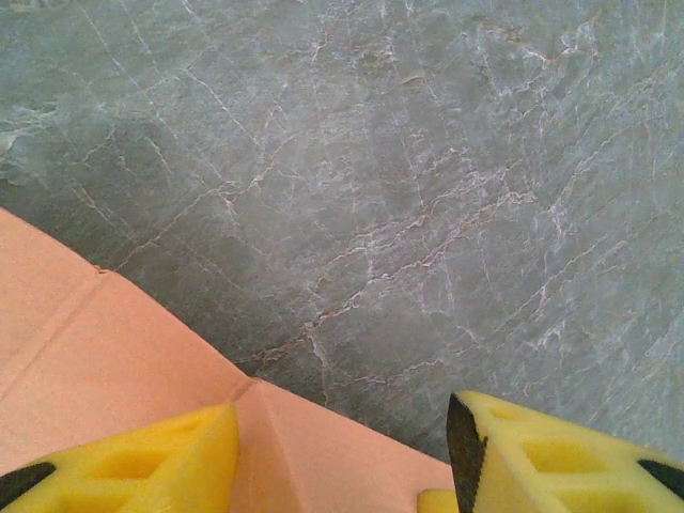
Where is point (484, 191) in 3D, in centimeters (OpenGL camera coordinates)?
(6.9, 3.1, -19.5)

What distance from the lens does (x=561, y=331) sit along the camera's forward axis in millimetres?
247

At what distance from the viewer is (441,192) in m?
0.184

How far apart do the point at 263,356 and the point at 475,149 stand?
0.127m

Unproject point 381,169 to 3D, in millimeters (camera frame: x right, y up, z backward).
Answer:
(18, 35, -167)

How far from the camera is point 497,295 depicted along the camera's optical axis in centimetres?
21.4

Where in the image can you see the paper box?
(108, 354)

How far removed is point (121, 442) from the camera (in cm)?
7.4

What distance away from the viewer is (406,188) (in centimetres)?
17.4

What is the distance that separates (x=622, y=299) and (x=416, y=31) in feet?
0.730

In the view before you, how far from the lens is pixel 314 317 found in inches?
6.56

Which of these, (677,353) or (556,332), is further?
(677,353)

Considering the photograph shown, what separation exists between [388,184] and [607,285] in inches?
7.06

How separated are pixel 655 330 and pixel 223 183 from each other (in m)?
0.323

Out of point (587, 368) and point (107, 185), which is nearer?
point (107, 185)

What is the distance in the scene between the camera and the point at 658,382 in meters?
0.321

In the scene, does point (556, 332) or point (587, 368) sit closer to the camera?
point (556, 332)

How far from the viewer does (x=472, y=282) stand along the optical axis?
204mm
